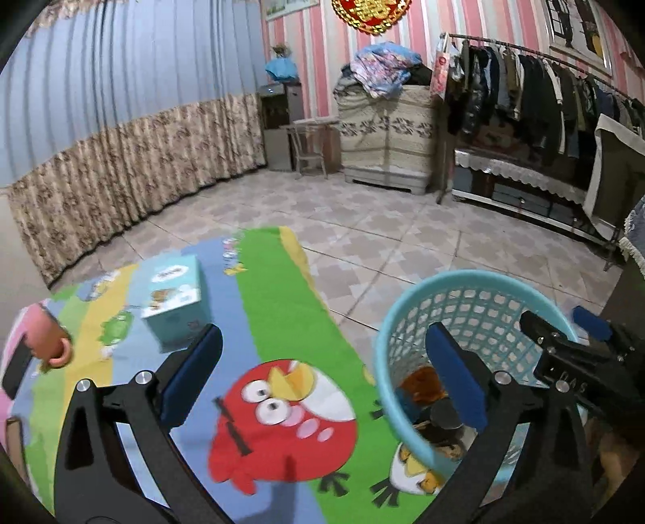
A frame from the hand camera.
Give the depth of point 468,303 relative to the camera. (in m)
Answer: 0.288
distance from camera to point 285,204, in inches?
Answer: 72.4
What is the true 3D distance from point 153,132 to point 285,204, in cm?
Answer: 150.5
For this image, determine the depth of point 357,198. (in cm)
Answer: 185.6
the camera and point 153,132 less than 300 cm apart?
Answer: yes
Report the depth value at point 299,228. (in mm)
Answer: 1487
